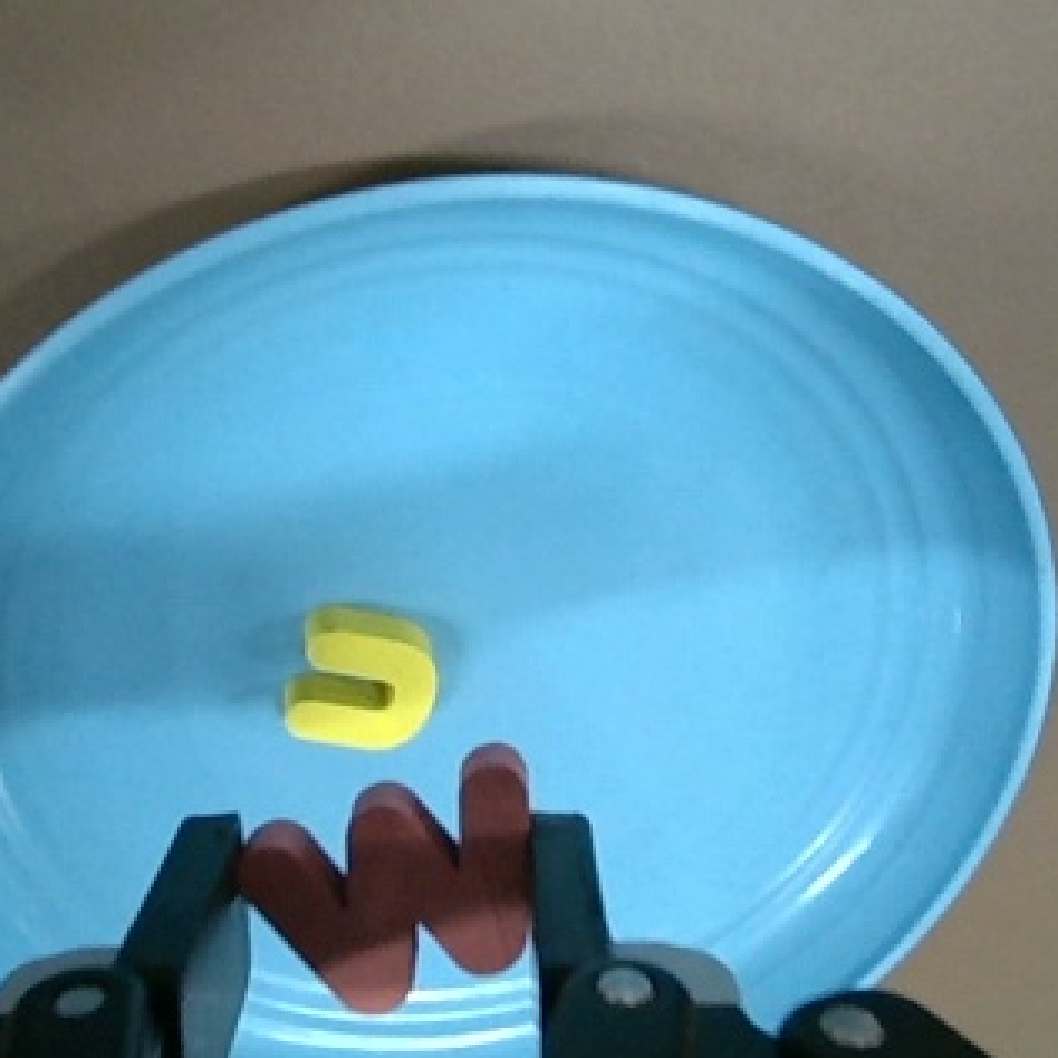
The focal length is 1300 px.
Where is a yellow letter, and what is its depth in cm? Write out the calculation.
Location: (369, 674)
Edge pixels: (351, 749), (376, 614)
Apparent size = √((376 - 351)² + (749 - 614)²) = 137 px
Real size ≈ 2.4 cm
Depth = focal length × real size / apparent size = 1300 × 2.4 / 137 = 22.8 cm
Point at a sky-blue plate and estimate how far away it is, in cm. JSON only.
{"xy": [731, 463], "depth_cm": 21.7}
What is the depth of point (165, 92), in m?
0.184
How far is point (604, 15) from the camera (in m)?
0.188
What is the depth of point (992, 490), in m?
0.212
